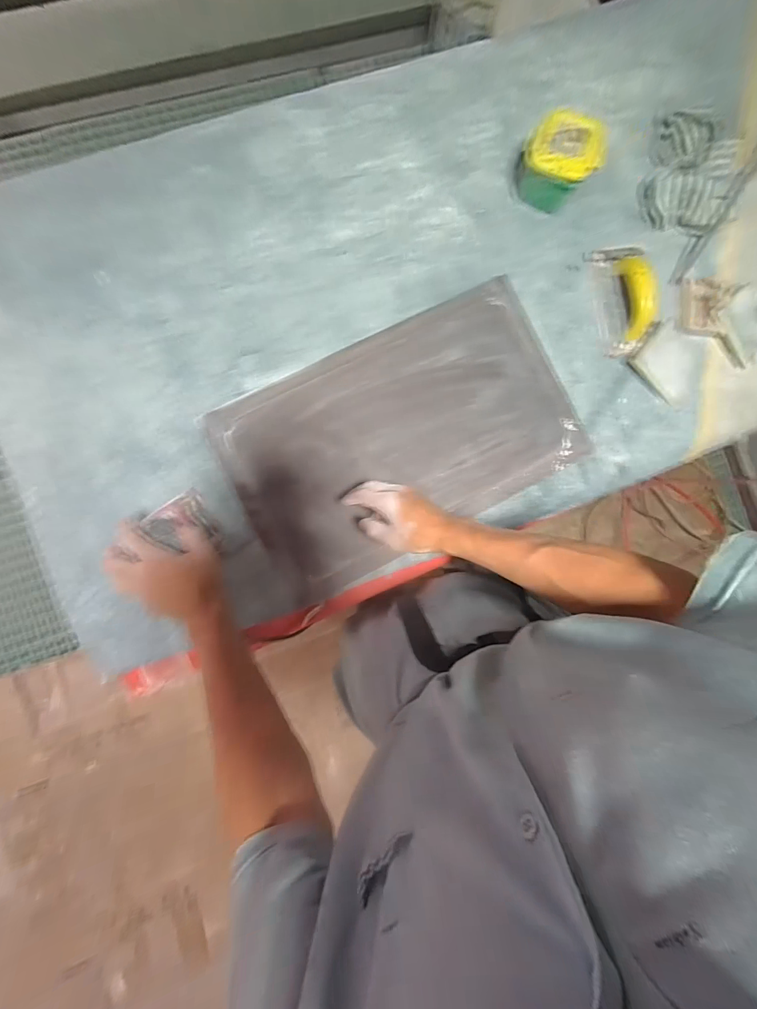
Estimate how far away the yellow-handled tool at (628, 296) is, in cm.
65.3
